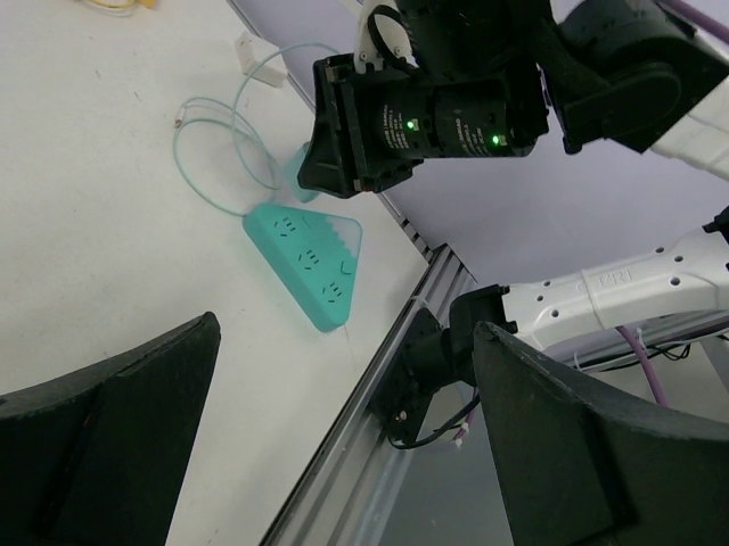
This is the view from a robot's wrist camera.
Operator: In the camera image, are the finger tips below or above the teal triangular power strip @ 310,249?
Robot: below
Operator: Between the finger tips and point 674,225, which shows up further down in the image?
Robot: the finger tips
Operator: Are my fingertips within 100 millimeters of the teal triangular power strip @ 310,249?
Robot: no
